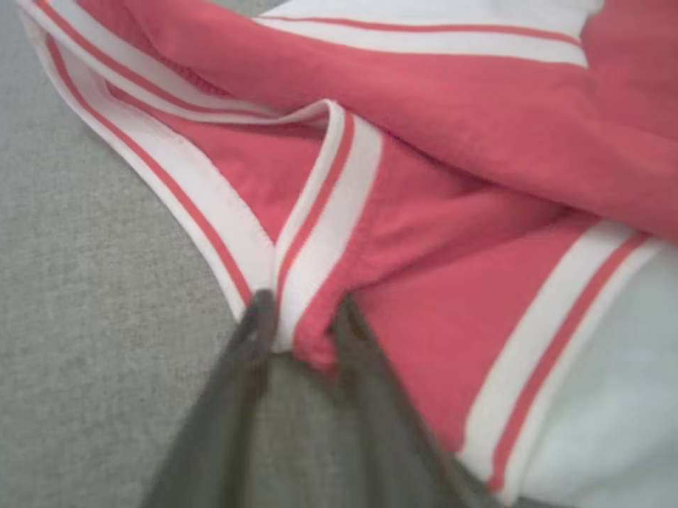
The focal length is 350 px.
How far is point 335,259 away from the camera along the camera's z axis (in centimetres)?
9.7

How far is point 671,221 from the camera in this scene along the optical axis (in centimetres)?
10.3

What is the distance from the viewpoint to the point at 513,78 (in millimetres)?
113

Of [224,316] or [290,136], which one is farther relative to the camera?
[290,136]

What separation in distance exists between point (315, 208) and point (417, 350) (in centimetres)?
4.8

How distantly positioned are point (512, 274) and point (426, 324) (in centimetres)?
2.9

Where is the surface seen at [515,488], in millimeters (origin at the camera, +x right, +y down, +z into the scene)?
(40, 53, 78)

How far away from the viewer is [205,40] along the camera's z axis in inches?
4.08

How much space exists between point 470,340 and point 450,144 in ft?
0.19

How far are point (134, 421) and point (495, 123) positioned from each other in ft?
0.43

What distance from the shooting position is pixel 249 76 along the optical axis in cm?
11.0

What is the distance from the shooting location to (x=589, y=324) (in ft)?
0.31

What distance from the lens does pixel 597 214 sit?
0.352ft

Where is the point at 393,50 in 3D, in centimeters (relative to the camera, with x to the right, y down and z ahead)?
(1.8, -6.7, 11.8)

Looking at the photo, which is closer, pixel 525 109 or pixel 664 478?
pixel 664 478

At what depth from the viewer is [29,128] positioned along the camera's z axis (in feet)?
0.41

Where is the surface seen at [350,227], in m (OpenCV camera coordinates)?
(0.003, -0.008, 0.100)

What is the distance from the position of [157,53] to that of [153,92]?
13 mm

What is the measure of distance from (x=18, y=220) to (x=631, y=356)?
0.19 meters

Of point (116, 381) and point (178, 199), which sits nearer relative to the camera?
point (116, 381)

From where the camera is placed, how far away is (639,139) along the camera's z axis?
0.372 ft
